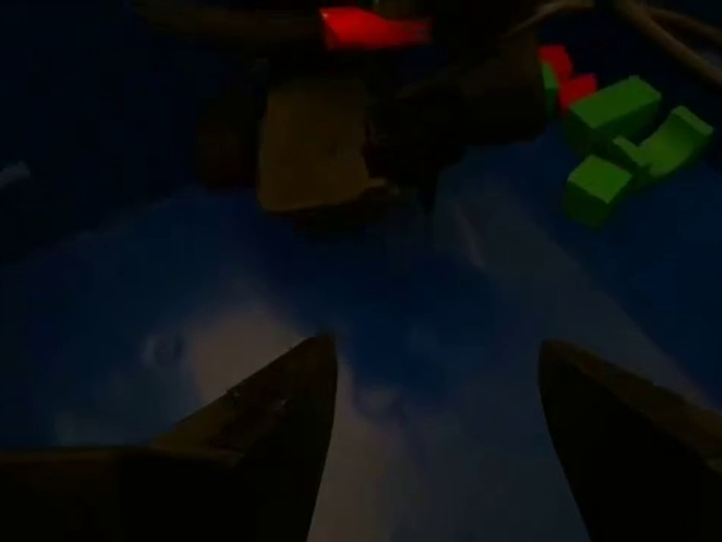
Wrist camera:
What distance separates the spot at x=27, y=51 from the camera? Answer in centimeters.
25.4 cm

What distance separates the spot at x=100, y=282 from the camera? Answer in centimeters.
32.2 cm

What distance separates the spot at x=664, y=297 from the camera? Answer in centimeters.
27.4 cm

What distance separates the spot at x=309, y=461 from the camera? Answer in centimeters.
8.5 cm

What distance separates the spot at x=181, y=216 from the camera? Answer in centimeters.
34.5 cm

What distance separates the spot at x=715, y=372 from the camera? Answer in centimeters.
24.6 cm

